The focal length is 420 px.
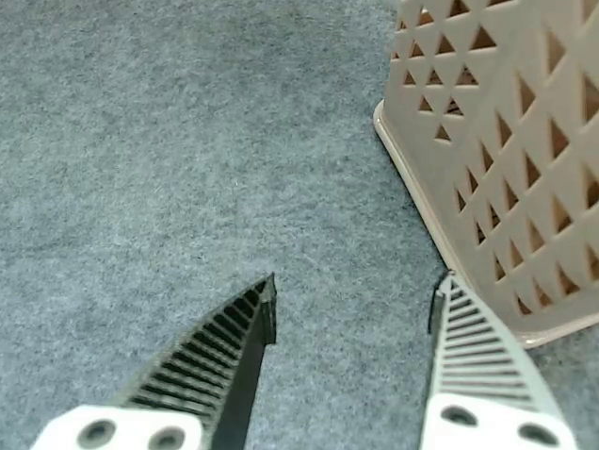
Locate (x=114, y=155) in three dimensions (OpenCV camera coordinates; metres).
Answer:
(-0.107, -0.040, 0.247)

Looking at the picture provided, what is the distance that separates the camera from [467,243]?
0.582ft

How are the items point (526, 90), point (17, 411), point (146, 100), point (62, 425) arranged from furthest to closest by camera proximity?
point (146, 100) → point (17, 411) → point (526, 90) → point (62, 425)

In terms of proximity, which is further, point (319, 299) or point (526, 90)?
point (319, 299)

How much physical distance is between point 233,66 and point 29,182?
0.14 meters

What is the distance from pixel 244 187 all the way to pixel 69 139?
0.379 feet

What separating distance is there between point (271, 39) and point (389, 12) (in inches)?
3.01

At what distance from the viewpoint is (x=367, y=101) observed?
24.4 centimetres

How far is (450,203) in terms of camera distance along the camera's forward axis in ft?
0.59

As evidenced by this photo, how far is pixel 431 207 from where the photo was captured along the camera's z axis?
0.651 feet

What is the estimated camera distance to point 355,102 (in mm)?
245

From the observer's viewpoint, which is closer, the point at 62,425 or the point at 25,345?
the point at 62,425

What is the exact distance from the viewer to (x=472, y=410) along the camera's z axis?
0.07 meters

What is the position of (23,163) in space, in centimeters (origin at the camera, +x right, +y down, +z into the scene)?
(-16.3, -3.6, 25.2)

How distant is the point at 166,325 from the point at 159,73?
16.1cm

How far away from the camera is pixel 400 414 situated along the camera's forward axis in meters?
0.18

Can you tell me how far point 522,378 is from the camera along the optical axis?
81 millimetres

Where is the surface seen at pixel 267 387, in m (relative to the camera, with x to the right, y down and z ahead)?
(-0.014, 0.071, 0.187)

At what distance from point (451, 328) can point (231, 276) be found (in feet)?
0.43

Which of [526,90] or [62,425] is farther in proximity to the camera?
[526,90]

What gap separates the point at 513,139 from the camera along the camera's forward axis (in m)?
0.13

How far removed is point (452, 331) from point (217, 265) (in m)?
0.14

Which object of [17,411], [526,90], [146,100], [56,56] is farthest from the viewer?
[56,56]
